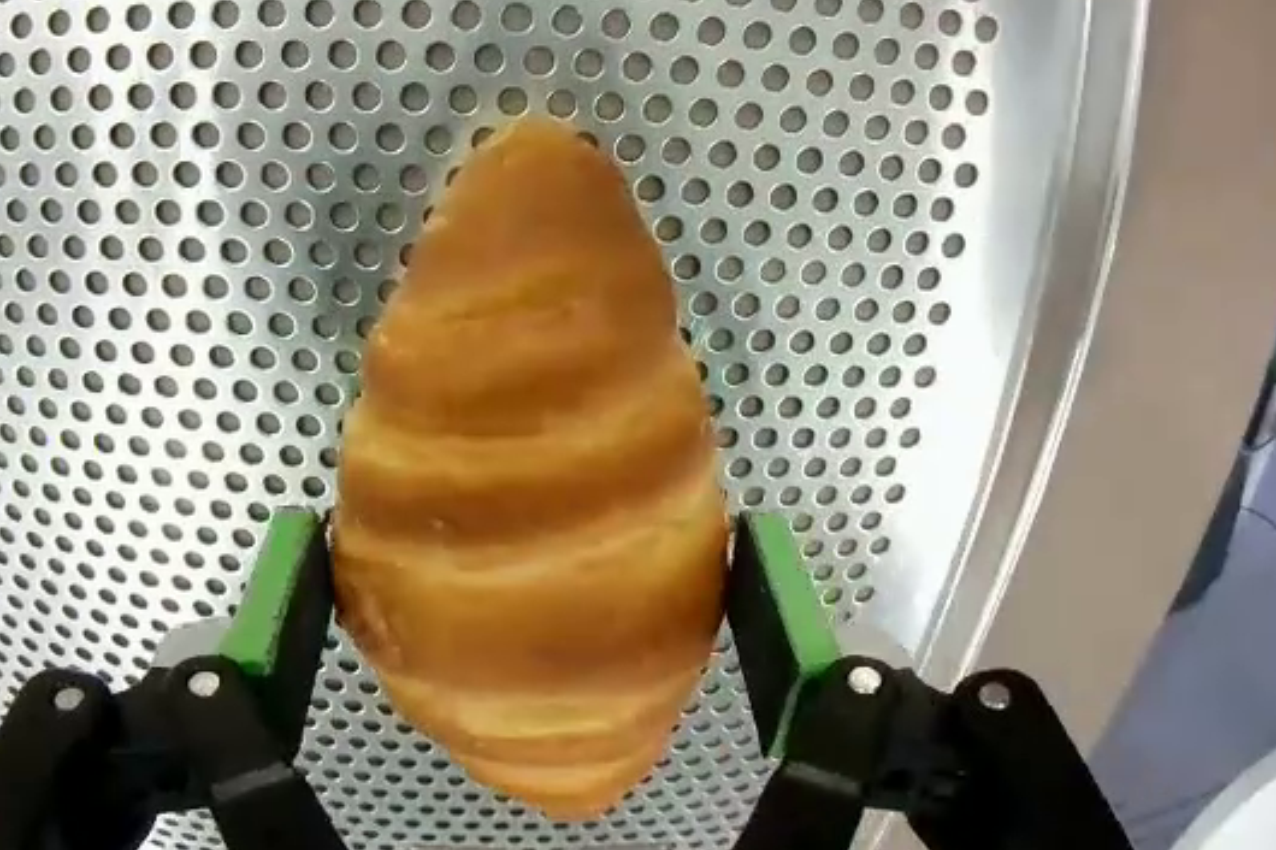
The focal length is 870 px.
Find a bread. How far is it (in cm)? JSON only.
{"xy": [530, 540], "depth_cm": 12.2}
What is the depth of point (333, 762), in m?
0.199
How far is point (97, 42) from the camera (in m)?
0.137
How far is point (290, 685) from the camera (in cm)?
10.4
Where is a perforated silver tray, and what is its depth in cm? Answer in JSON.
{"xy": [138, 30], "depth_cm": 13.8}
